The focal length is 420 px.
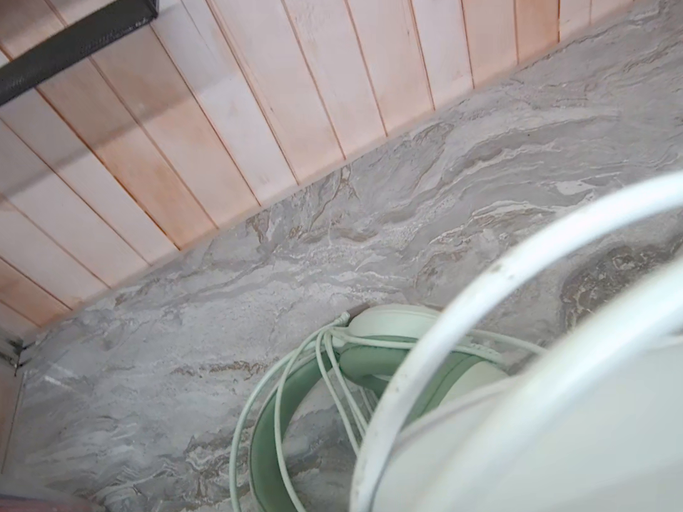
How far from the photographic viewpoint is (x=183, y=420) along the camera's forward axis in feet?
1.417

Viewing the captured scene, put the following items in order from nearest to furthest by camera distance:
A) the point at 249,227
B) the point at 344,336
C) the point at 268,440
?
1. the point at 344,336
2. the point at 268,440
3. the point at 249,227

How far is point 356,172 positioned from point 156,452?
0.390 metres

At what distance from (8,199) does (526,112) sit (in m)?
0.647

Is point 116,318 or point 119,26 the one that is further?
point 116,318

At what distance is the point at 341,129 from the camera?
0.615m

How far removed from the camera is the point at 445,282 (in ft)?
1.368

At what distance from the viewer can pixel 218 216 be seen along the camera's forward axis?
0.639 m

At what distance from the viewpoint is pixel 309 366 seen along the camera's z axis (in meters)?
0.347

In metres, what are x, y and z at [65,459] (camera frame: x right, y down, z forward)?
(-0.300, 0.210, 0.458)

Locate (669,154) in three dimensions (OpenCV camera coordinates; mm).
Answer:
(329, -94, 416)

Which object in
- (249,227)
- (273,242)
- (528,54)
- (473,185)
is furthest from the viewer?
(528,54)

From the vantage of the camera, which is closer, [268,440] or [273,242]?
[268,440]

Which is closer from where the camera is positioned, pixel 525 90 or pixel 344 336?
pixel 344 336

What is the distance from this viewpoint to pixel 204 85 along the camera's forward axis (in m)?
0.539

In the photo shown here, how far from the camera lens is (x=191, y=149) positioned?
576 millimetres

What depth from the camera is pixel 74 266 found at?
2.039 feet

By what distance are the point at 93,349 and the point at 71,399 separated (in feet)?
0.212

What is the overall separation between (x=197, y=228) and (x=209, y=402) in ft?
0.927

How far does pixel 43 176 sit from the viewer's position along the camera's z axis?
1.794ft

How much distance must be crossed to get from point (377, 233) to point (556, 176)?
20.2 cm

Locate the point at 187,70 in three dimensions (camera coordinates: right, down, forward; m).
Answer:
(-0.179, -0.199, 0.525)

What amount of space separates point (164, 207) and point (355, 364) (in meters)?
0.422
